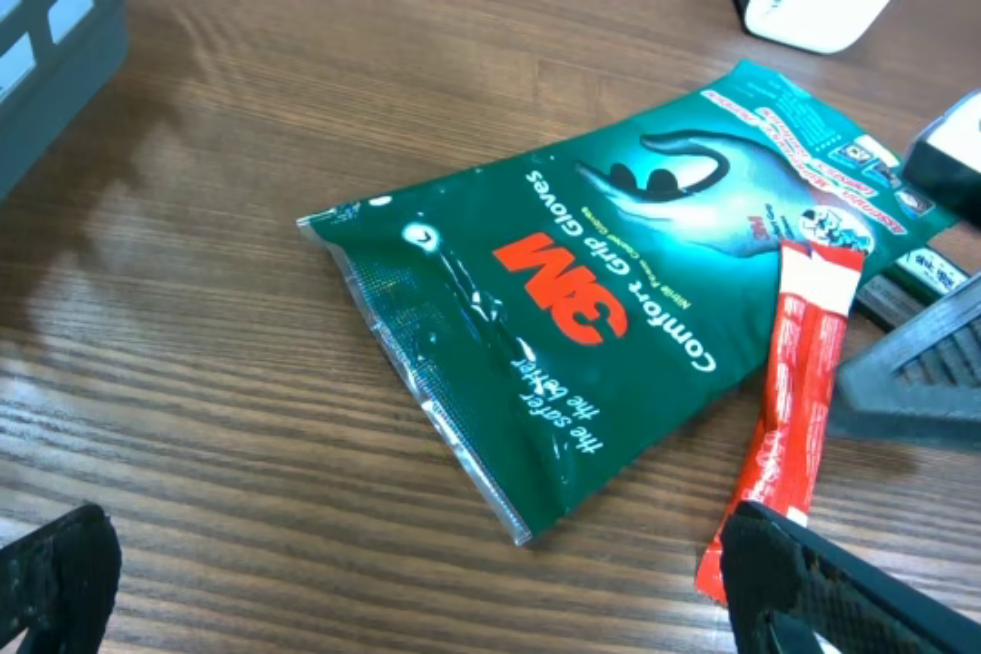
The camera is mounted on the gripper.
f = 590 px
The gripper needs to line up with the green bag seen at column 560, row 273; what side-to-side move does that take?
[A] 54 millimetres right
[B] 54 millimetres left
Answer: A
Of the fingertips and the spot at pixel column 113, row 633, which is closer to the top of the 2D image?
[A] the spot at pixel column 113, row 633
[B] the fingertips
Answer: B
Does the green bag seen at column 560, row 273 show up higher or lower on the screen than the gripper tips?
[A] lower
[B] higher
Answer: B
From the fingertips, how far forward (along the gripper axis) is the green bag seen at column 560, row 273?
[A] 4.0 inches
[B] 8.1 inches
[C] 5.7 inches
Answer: C
